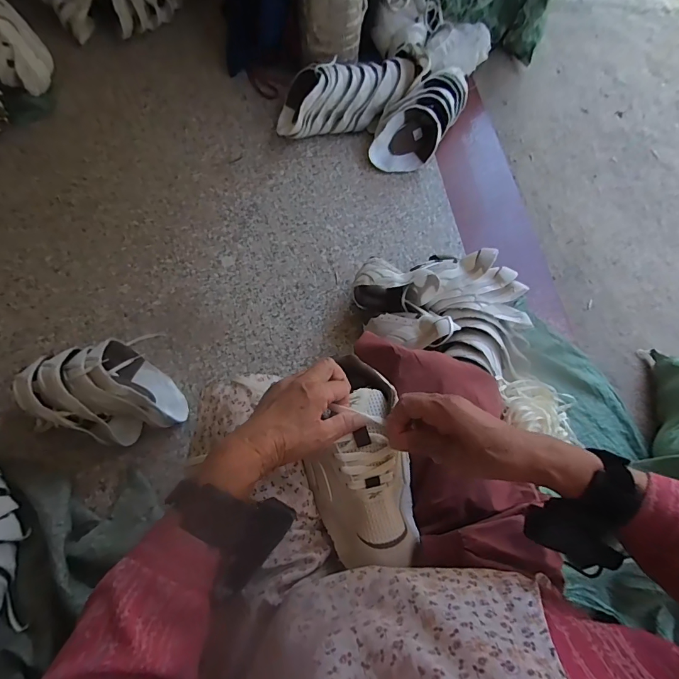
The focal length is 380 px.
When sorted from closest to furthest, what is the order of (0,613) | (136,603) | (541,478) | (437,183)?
(136,603) → (541,478) → (0,613) → (437,183)

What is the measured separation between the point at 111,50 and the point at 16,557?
145.8 centimetres

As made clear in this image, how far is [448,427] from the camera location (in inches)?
13.30

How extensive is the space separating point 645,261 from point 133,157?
155.1 centimetres

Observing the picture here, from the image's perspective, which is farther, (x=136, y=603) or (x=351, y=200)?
(x=351, y=200)

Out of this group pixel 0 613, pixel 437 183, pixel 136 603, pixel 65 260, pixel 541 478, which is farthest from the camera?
pixel 437 183

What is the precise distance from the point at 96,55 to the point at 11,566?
4.764ft

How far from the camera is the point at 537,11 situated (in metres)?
1.29

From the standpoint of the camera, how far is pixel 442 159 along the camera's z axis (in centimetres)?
128.8

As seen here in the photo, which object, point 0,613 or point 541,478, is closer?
point 541,478

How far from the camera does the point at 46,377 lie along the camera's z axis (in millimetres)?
715

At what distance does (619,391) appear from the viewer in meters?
0.95

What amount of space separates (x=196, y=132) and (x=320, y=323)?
732 mm

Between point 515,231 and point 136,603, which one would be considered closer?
point 136,603

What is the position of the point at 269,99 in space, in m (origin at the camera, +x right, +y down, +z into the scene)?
(-0.227, -0.771, 1.222)

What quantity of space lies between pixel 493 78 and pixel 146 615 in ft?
5.54

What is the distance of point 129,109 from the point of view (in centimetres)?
115.4

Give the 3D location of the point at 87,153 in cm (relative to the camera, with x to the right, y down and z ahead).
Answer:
(-72.2, -53.1, 107.5)

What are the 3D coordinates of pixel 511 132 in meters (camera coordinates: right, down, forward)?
(0.569, -0.686, 1.281)

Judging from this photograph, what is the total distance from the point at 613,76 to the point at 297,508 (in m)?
2.13

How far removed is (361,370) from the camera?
0.46 metres

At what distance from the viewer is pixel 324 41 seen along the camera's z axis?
1.13 m

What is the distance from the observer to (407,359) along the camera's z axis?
0.48 meters
